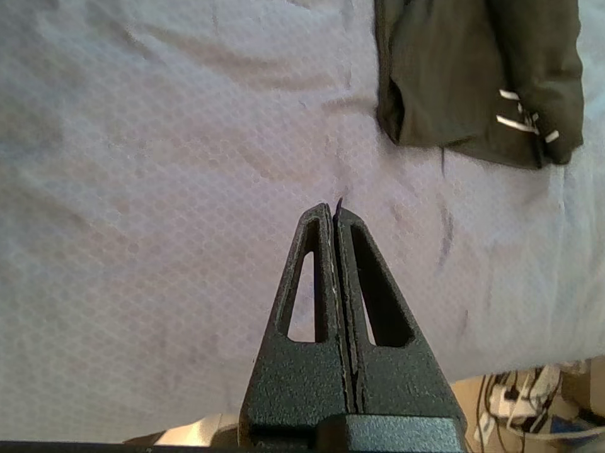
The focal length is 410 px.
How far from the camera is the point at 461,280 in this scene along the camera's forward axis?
39.1cm

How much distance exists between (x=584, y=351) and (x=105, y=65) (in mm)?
637

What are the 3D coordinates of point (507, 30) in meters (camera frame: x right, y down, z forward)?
(0.189, -0.182, 0.381)

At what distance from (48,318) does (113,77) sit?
143 mm

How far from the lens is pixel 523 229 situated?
436 mm

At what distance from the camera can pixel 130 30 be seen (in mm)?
236

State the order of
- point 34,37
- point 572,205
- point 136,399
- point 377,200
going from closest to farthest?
point 34,37, point 136,399, point 377,200, point 572,205

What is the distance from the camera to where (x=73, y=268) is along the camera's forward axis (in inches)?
8.99

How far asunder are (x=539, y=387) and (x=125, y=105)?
4.970ft

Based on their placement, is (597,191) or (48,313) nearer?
(48,313)

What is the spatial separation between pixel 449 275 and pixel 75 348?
30.7 cm

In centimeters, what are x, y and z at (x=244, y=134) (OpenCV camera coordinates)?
(-3.9, -6.2, 27.5)

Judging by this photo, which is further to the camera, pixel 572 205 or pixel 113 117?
pixel 572 205

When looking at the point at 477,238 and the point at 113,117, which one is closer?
the point at 113,117

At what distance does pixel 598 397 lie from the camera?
132.3 cm

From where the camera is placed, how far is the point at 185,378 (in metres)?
0.27

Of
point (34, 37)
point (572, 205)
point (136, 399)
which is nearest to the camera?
point (34, 37)

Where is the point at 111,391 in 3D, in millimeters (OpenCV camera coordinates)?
(-122, 105, 254)

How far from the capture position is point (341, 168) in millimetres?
318

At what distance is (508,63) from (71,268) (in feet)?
1.36

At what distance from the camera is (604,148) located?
20.45 inches

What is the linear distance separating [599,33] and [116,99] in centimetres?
57.1

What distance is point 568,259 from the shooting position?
47.9 cm
